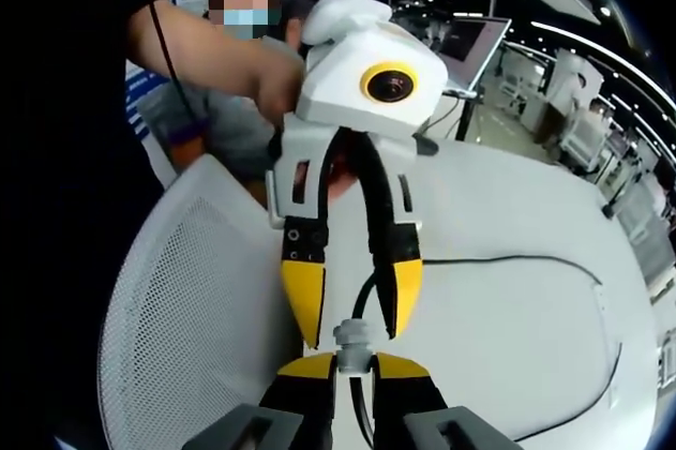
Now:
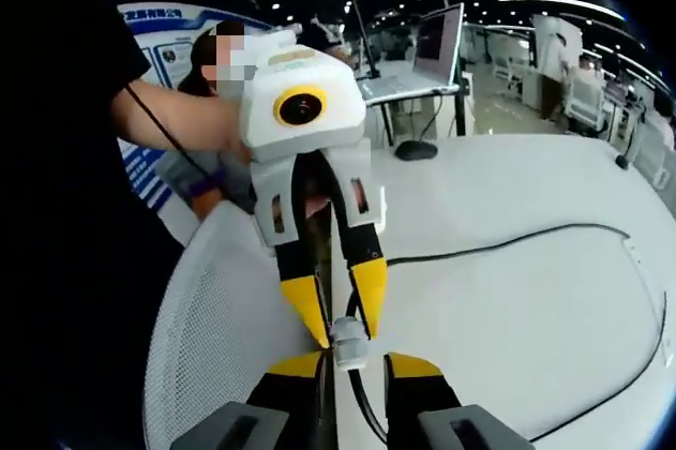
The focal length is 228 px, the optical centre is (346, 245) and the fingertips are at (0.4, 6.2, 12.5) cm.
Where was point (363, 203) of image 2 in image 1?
[407, 201]
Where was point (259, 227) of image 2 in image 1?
[273, 191]
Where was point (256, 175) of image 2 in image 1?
[291, 130]
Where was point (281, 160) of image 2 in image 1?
[325, 126]
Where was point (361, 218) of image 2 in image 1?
[406, 216]
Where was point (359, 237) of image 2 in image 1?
[401, 235]
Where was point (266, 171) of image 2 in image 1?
[302, 131]
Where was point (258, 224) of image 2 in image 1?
[274, 186]
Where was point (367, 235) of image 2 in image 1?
[409, 234]
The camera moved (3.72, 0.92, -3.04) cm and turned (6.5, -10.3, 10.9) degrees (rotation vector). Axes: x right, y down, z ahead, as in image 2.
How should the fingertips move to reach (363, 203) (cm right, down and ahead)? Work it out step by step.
Match in image 1: (407, 201)
Lens distortion: small
Corrected for the turn = (407, 201) rotated by (-6.5, 10.3, -10.9) degrees = (444, 210)
Shift in x = 444 − 363 = 81 px
Pixels from centre = 444 − 346 = 98 px
Depth = (focal length × move right − pixels from centre × move ahead) / shift = (228 × 3.72 − 98 × (-3.04)) / 81 = (848.16 − (-297.92)) / 81 = 1146.08 / 81 = 14.1 cm
Right of the camera = (x − centre x) × depth / focal length = (363 − 346) × 14.1 / 228 = 1.1 cm
Down from the camera = (y − centre y) × depth / focal length = (203 − 245) × 14.1 / 228 = -2.6 cm
Offset = (right, down, depth) − fingertips = (1.1, -2.6, 14.1) − (0.4, 6.2, 12.5) = (0.7, -8.8, 1.6) cm
Would closing now pinch that exact spot? no
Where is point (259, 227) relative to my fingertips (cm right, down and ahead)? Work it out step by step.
Match in image 1: (273, 191)
Lens distortion: small
Corrected for the turn = (273, 191) rotated by (-6.5, 10.3, -10.9) degrees = (311, 229)
Shift in x = 311 − 259 = 52 px
Pixels from centre = 311 − 346 = -35 px
Depth = (focal length × move right − pixels from centre × move ahead) / shift = (228 × 3.72 − (-35) × (-3.04)) / 52 = (848.16 − 106.4) / 52 = 741.76 / 52 = 14.3 cm
Right of the camera ≈ -5.7 cm
Down from the camera ≈ -1.1 cm
Offset = (right, down, depth) − fingertips = (-5.7, -1.1, 14.3) − (0.4, 6.2, 12.5) = (-6.1, -7.3, 1.8) cm
Would closing now pinch that exact spot? no
